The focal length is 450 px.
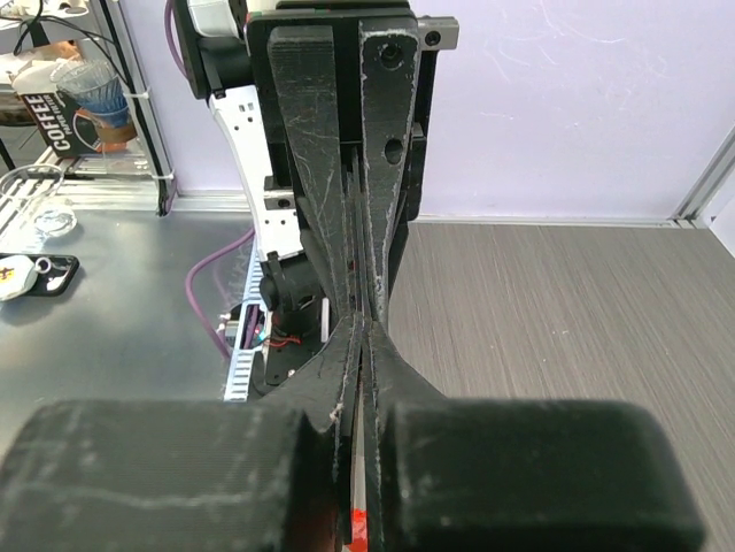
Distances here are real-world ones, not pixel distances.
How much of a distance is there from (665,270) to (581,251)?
0.14 m

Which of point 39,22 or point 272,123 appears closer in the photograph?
point 272,123

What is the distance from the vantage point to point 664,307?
2.293ft

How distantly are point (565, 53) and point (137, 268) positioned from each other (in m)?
0.73

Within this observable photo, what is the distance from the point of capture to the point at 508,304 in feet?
2.26

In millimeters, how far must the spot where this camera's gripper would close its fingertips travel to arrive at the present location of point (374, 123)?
75

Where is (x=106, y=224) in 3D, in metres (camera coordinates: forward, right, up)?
(0.766, -0.452, 0.087)

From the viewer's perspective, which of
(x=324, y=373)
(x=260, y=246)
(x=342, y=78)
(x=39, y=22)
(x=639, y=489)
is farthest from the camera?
(x=39, y=22)

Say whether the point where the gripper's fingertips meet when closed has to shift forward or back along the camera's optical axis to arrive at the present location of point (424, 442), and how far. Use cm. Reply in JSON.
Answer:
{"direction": "back", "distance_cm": 11.7}

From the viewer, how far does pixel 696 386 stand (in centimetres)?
60.2

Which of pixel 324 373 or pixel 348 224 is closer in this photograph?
pixel 324 373

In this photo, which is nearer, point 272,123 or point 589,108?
point 272,123

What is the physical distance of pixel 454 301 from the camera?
0.69 m

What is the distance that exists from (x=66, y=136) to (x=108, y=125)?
0.12 m

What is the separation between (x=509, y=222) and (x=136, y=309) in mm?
641

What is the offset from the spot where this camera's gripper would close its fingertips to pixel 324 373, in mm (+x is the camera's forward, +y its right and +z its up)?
(-54, -7, -3)

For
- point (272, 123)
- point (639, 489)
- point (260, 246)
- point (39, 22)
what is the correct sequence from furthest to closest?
point (39, 22)
point (260, 246)
point (272, 123)
point (639, 489)

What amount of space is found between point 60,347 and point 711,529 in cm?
80.6

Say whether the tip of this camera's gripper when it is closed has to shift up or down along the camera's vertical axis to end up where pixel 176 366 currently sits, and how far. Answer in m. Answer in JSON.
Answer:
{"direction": "down", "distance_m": 0.100}

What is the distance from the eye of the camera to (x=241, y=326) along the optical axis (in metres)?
0.63

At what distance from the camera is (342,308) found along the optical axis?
0.567ft

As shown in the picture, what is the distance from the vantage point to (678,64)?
2.260 feet

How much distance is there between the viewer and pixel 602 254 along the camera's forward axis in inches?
30.56

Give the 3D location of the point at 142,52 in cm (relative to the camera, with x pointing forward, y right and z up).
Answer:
(65.0, -33.0, 32.5)

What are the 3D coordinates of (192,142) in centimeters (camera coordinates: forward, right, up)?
(75.7, -29.9, 22.5)

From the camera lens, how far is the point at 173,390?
0.56 m

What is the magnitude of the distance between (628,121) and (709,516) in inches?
23.39
